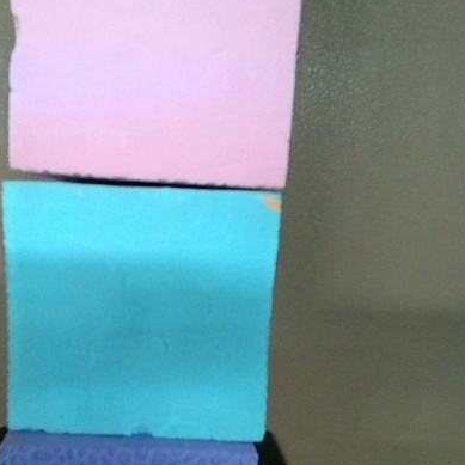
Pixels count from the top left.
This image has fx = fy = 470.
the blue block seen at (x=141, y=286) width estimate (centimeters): 5.9
